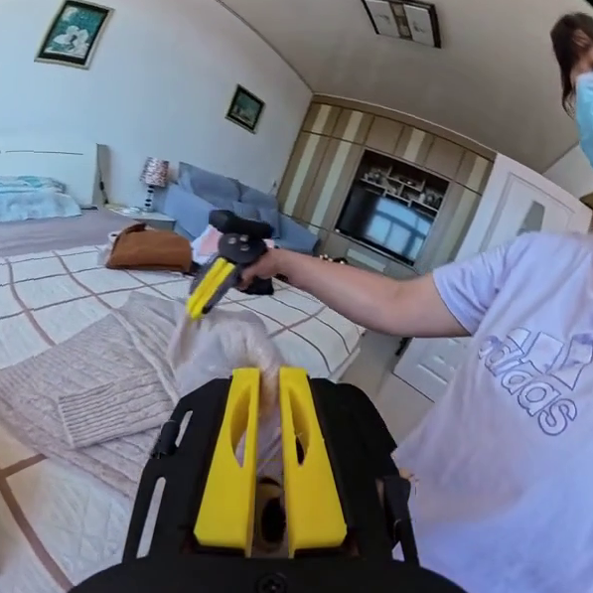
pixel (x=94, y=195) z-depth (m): 2.03
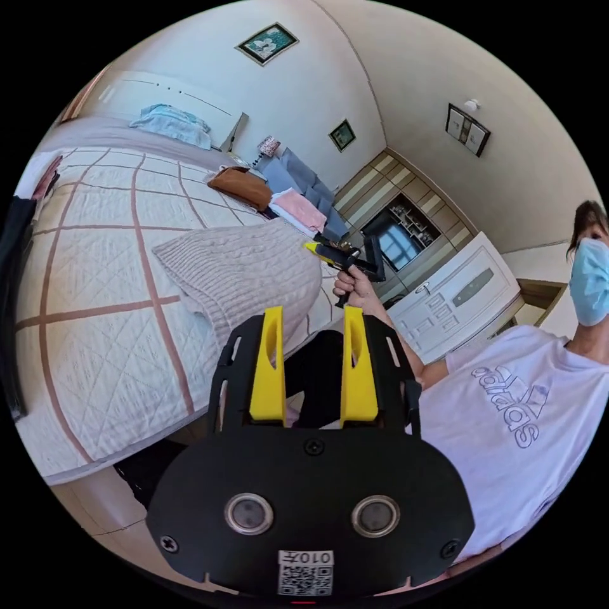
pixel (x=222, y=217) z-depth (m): 0.53
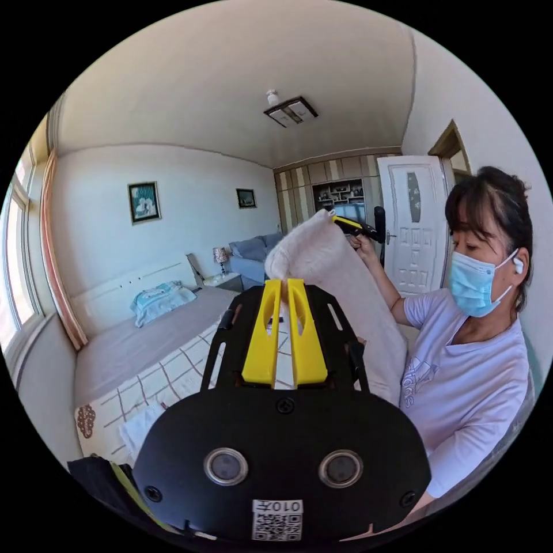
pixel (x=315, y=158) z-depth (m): 3.57
